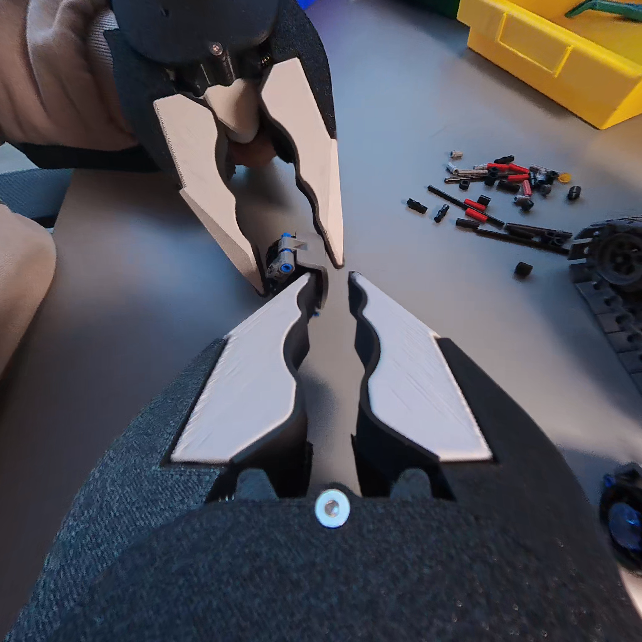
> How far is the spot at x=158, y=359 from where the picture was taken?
about 19.1 cm
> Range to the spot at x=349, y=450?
about 16.1 cm
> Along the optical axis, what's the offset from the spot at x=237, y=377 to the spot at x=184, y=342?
about 11.2 cm
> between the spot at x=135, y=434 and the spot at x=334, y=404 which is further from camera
the spot at x=334, y=404
